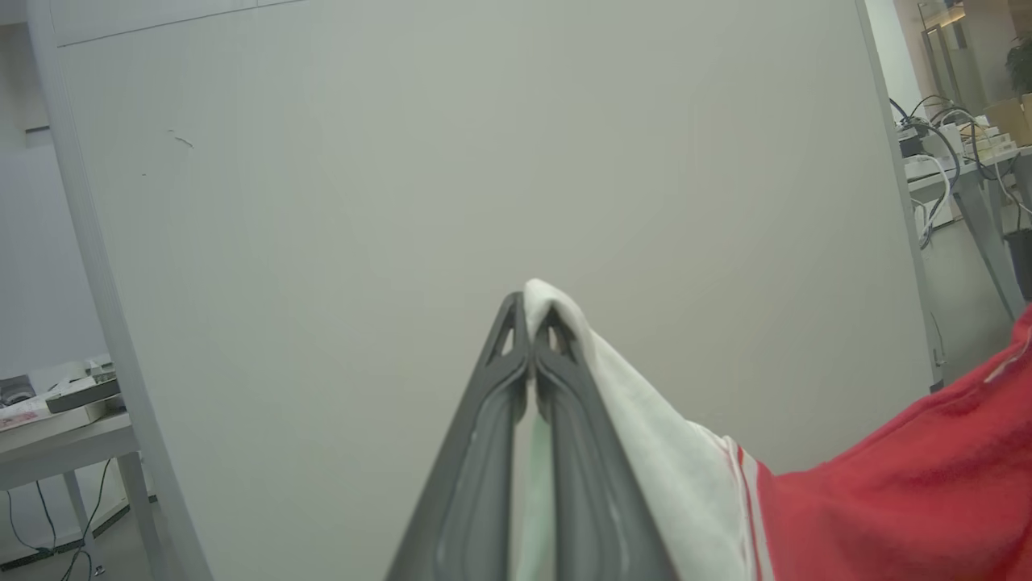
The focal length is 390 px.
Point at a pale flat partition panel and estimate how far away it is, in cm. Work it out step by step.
Pixel: (484, 160)
Edges: (96, 290), (918, 290)
Size in pixels = 918 - 96 = 822 px
Real size ≈ 123.7 cm
Depth = focal length * real size / size in pixels = 390 * 123.7 / 822 = 58.7 cm
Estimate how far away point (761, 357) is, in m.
0.601
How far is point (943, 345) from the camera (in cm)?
65.9
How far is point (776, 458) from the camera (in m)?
0.601
